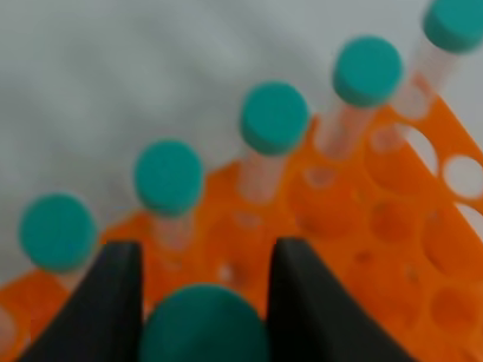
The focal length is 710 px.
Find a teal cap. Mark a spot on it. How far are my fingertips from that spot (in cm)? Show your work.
Where the fingertips would meet: at (207, 290), depth: about 12.4 cm
Teal cap: at (203, 342), depth: about 10.3 cm
Forward = object depth - fingertip depth = 10.3 - 12.4 = -2.1 cm
Right of the fingertips: about -0.1 cm
Down from the fingertips: about 0.2 cm
Straight-line distance = sqrt(forward^2 + right^2 + down^2) = sqrt((-2.1)^2 + (-0.1)^2 + 0.2^2) = 2.1 cm
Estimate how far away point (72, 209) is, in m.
0.212
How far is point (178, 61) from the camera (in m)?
0.383
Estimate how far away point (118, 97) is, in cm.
37.2
